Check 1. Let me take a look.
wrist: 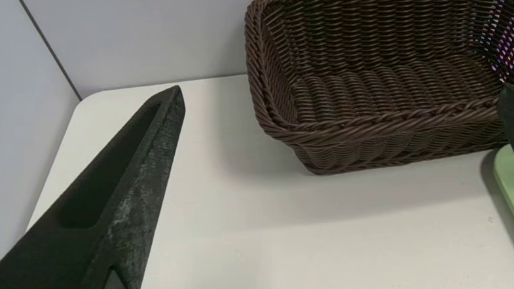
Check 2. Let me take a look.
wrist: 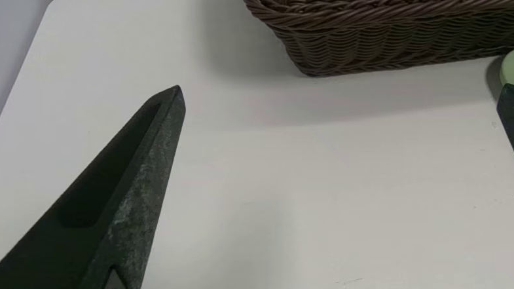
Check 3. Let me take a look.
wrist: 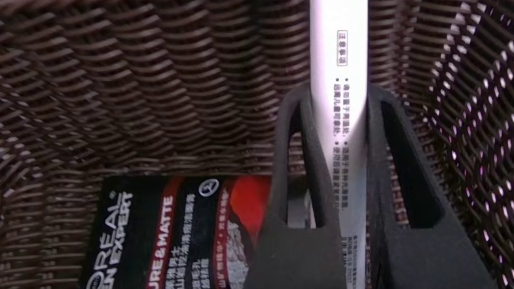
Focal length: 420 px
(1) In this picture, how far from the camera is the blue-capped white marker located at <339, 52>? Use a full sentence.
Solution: The distance from the camera to the blue-capped white marker located at <339, 52> is 4.2 inches.
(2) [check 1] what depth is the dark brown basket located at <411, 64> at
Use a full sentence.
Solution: The camera depth at the dark brown basket located at <411, 64> is 18.3 inches.
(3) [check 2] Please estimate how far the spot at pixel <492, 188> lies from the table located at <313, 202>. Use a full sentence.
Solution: In the real scene, the spot at pixel <492, 188> and the table located at <313, 202> are separated by 5.0 inches, point to point.
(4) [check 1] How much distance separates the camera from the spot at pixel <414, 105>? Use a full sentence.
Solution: Looking through the camera, the spot at pixel <414, 105> is about 16.7 inches away.
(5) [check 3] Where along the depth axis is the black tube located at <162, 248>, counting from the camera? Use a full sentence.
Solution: The black tube located at <162, 248> has a depth from the camera of 7.2 inches.
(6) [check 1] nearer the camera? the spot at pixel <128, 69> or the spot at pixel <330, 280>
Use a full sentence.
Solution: Comparing the spot at pixel <128, 69> with the spot at pixel <330, 280>, the nearer to the camera is the spot at pixel <330, 280>.
